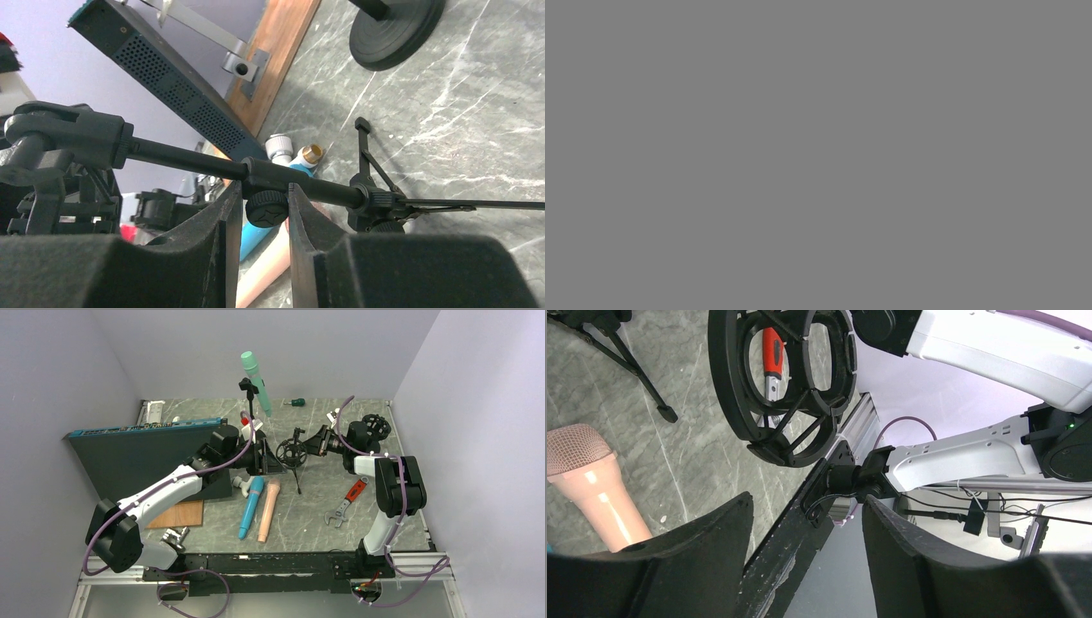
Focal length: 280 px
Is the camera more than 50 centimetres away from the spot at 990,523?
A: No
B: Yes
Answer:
B
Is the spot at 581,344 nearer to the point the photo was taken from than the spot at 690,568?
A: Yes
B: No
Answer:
B
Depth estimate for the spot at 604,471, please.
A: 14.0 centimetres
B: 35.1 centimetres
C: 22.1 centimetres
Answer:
C
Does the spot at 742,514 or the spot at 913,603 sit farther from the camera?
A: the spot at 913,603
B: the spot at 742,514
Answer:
B
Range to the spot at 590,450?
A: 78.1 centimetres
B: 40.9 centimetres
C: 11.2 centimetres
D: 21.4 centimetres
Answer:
D
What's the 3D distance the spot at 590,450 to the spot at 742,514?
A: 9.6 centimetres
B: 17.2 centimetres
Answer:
B
